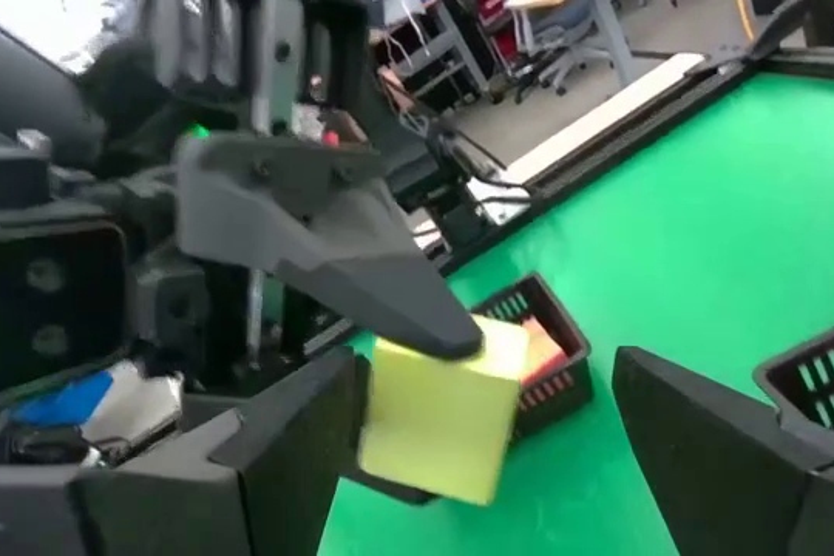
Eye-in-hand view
Question: Describe the move, relative to the hand, that would put the fingertips at the yellow cube located at [442, 405].
Answer: 10 mm left; 1 mm down; 13 mm back

